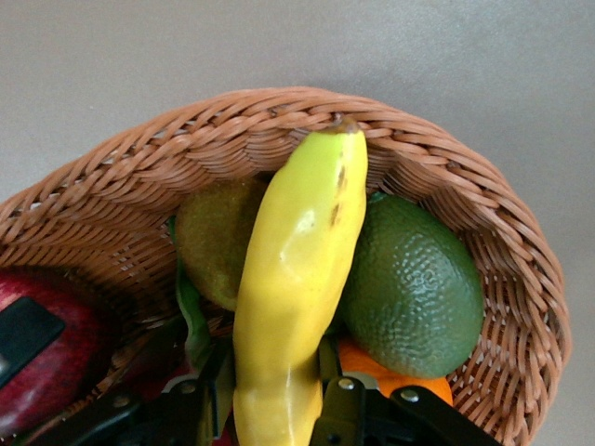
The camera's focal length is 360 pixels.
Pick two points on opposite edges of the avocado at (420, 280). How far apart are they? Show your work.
True size ~ 6.8 cm
Opposite edges: (394, 371), (438, 221)
Apparent size = sqrt((438 - 394)**2 + (371 - 221)**2) = 156 px
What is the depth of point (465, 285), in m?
0.146
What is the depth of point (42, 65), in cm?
19.6
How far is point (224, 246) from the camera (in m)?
0.159
